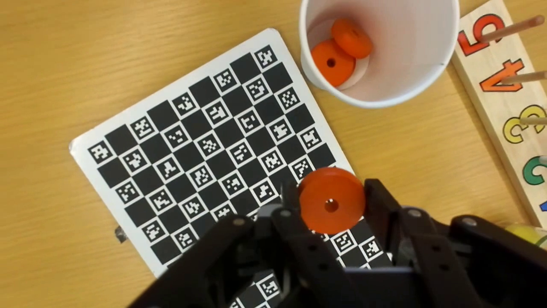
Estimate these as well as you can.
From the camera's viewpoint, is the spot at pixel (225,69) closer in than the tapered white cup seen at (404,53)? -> Nope
